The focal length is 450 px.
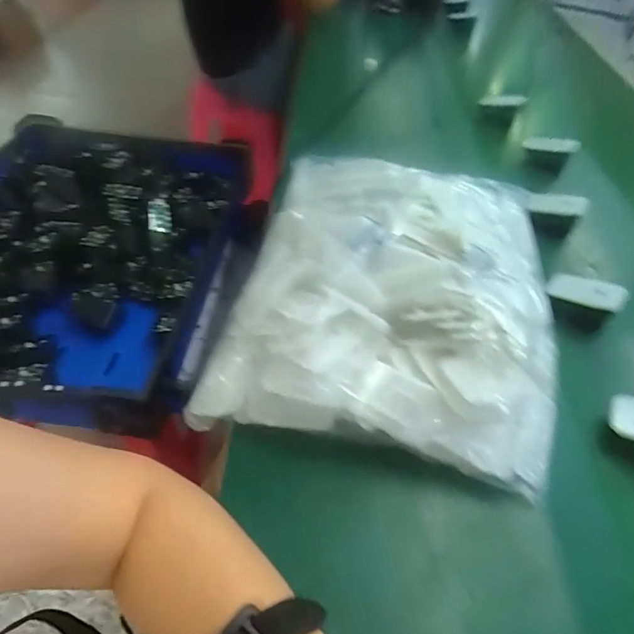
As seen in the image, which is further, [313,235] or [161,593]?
[313,235]

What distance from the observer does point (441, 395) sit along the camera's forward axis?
0.32m

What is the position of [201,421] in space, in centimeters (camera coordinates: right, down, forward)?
(-8.8, 8.0, 34.4)

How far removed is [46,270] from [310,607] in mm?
624

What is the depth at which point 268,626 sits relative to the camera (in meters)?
0.22

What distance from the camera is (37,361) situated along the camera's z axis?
1.793ft

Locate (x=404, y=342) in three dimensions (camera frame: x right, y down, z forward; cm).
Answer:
(7.0, 2.0, 35.6)

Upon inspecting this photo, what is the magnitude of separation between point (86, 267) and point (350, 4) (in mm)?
719

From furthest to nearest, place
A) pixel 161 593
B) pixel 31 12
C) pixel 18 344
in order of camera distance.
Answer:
pixel 31 12 > pixel 18 344 > pixel 161 593

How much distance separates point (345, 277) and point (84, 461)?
21.6cm

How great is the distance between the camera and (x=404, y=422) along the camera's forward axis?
1.078 ft

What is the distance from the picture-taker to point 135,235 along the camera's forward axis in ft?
2.35

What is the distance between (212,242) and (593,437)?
58.1 centimetres

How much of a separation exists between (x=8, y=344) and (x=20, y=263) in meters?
0.16

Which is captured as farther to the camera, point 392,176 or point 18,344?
point 18,344

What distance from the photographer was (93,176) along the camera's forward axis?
75.5 cm

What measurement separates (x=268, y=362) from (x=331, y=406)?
6.0cm

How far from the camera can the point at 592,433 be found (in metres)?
0.40

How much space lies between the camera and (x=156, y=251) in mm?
714

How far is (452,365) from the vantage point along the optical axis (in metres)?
0.32

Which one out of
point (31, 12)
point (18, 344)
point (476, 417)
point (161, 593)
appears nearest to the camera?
point (161, 593)

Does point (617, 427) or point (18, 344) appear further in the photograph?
point (18, 344)

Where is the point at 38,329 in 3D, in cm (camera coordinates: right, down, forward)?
(-37.4, 1.6, 60.2)
